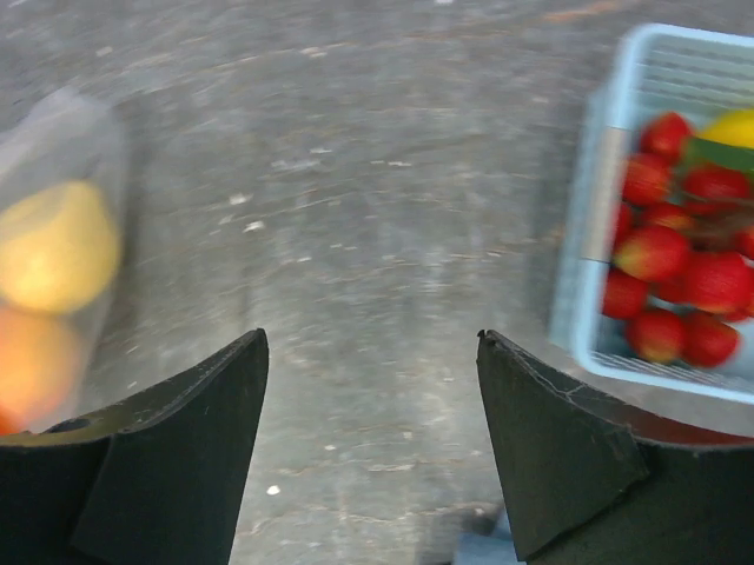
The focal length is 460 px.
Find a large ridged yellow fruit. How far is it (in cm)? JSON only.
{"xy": [59, 234], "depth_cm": 29.2}
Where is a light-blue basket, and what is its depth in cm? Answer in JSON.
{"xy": [695, 73], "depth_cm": 29.8}
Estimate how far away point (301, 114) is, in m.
0.353
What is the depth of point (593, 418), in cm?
7.8
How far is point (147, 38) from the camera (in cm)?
35.6
